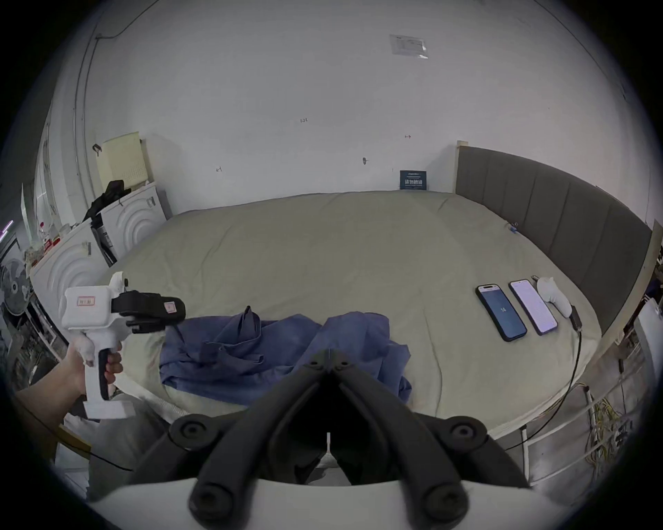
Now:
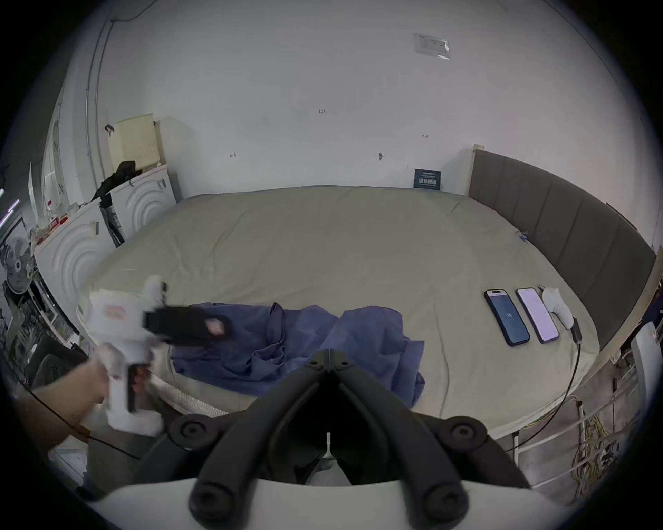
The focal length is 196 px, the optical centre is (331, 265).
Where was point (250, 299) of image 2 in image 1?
[238, 312]
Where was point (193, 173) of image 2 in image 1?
[181, 190]
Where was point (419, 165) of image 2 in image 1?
[404, 166]
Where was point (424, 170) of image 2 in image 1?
[409, 171]
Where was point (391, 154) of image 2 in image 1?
[375, 157]
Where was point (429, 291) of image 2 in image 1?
[417, 292]
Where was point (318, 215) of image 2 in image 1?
[304, 224]
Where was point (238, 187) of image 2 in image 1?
[226, 201]
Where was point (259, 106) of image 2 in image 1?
[242, 119]
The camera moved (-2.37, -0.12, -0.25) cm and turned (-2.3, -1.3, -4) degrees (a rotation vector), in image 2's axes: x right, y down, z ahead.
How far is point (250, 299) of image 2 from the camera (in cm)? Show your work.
In image 1: (238, 312)
Lens distortion: too large to triangulate
Depth by eye ≈ 38.1 cm
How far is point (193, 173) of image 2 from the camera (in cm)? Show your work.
In image 1: (181, 190)
Lens distortion: too large to triangulate
Depth by eye ≈ 118.1 cm
